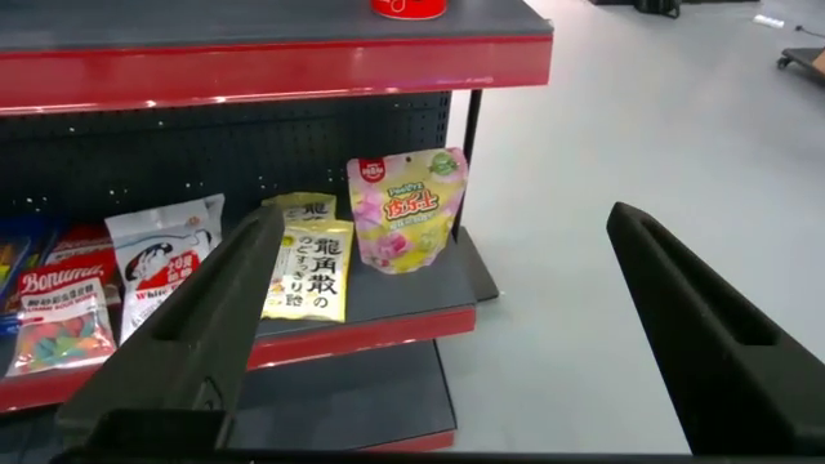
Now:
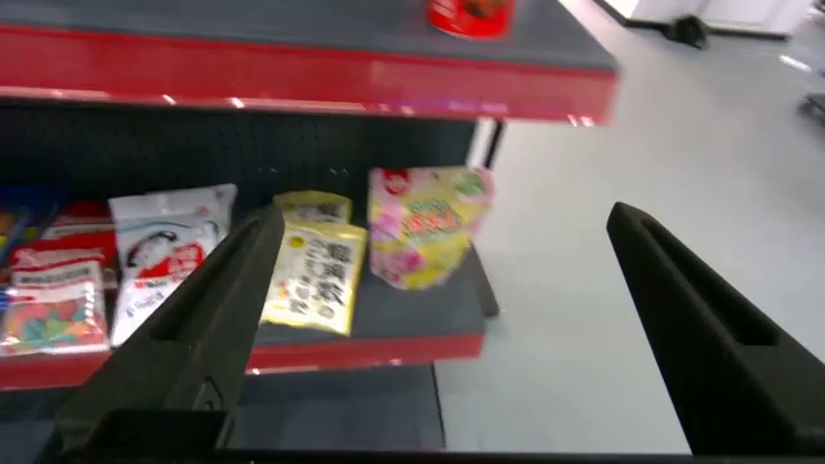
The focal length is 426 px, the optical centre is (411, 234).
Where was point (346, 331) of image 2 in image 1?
[340, 318]
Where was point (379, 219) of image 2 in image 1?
[360, 208]
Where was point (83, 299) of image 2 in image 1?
[88, 315]
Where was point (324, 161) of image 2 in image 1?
[305, 162]
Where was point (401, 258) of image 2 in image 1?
[387, 244]
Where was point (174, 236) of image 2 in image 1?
[170, 247]
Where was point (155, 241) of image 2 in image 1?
[151, 254]
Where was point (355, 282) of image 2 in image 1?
[345, 272]
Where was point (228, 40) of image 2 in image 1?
[187, 44]
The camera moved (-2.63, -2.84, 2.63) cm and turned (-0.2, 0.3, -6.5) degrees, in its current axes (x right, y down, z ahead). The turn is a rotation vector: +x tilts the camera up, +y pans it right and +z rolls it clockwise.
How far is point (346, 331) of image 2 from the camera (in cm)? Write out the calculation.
Match in image 1: (340, 318)
Lens distortion: small
Without the rotation = (340, 318) rotated by (0.2, -0.3, 6.5) degrees = (329, 308)
Shift in y = 308 - 331 = -23 px
Pixels from centre = 308 - 234 = 74 px
Depth = (focal length · move down - pixels from centre · move ahead) / shift = (426 · (-2.84) - 74 · 2.63) / (-23) = (-1209.84 - 194.62) / (-23) = -1404.46 / (-23) = 61.1 cm
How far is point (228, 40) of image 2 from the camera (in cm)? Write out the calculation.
Match in image 1: (187, 44)
Lens distortion: small
Without the rotation = (187, 44) rotated by (0.2, -0.3, 6.5) degrees = (207, 17)
Shift in y = 17 - 40 = -23 px
Pixels from centre = 17 - 234 = -217 px
Depth = (focal length · move down - pixels from centre · move ahead) / shift = (426 · (-2.84) - (-217) · 2.63) / (-23) = (-1209.84 - (-570.71)) / (-23) = -639.13 / (-23) = 27.8 cm
